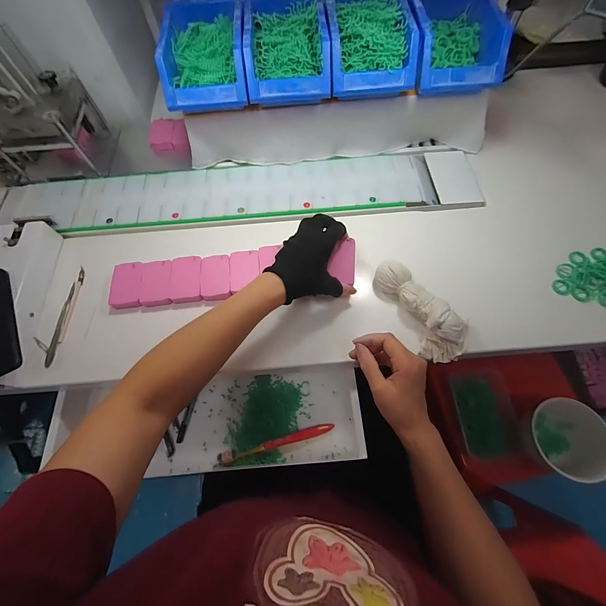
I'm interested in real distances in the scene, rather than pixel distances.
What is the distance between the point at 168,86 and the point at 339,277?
37.9 centimetres

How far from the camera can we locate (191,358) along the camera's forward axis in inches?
12.88

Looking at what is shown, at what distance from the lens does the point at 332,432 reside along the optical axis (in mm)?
475

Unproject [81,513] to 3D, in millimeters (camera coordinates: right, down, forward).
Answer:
(-150, 143, 205)

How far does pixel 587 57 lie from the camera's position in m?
0.65

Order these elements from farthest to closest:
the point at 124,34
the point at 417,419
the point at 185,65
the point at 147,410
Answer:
1. the point at 124,34
2. the point at 185,65
3. the point at 417,419
4. the point at 147,410

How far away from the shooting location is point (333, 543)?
0.852ft

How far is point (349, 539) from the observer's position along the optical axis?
26.7 cm

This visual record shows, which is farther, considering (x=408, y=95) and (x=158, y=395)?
(x=408, y=95)

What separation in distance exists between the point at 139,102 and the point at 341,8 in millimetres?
426

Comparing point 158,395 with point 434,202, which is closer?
point 158,395

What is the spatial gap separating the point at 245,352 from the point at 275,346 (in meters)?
0.04

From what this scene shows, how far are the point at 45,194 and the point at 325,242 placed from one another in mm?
542

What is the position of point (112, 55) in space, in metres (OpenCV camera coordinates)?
(-0.351, -0.455, 0.557)

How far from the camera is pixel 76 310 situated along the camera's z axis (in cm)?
46.5

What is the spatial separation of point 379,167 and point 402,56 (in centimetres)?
15.8

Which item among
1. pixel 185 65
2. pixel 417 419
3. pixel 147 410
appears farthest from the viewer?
pixel 185 65

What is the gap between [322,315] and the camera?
0.46m

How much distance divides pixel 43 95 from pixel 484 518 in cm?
87.7

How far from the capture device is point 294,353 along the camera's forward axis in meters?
0.45

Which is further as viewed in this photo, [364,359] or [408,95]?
[408,95]

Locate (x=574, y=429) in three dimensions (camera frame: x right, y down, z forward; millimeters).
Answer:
(515, 240, 574)

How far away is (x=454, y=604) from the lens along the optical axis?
0.767 feet
